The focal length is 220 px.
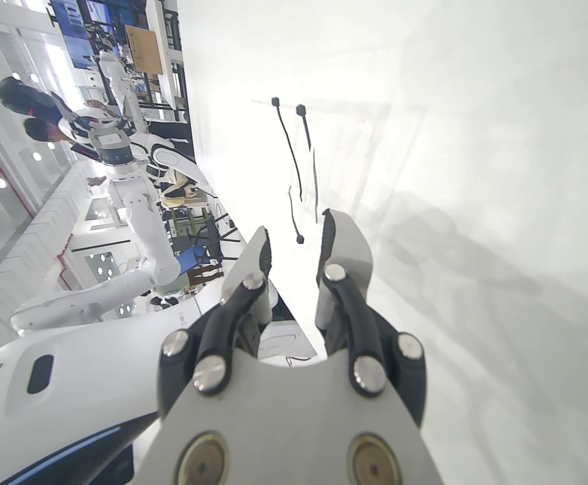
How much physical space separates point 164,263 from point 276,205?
648 mm

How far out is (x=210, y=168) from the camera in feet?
1.775

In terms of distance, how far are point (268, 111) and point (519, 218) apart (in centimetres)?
22.8

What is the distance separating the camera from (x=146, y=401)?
398 millimetres

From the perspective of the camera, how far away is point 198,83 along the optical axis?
48.3 centimetres

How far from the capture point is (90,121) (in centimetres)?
45.6

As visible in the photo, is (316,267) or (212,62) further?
(212,62)

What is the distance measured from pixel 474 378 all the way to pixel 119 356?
0.575 m

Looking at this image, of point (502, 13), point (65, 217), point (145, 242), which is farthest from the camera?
point (65, 217)

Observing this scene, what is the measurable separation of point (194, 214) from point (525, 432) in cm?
451.8

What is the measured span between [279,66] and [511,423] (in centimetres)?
28.8

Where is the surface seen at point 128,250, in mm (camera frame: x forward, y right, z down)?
(4658, -3878, 414)

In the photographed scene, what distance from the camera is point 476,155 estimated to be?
0.290 feet

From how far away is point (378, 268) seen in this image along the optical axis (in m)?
0.143

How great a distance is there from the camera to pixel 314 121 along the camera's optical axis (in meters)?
0.169

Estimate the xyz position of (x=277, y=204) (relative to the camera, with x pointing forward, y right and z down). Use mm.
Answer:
(253, -24, -34)

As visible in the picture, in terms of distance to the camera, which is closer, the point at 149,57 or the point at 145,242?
the point at 145,242

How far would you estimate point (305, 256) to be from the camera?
8.73 inches

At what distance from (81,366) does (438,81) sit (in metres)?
0.627

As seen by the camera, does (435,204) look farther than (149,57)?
No

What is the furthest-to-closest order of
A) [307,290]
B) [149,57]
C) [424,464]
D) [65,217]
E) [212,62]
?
[65,217] → [149,57] → [212,62] → [307,290] → [424,464]

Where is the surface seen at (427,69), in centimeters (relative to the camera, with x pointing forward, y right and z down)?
(9.7, 6.0, -7.5)

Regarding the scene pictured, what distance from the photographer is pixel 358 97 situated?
5.14 inches
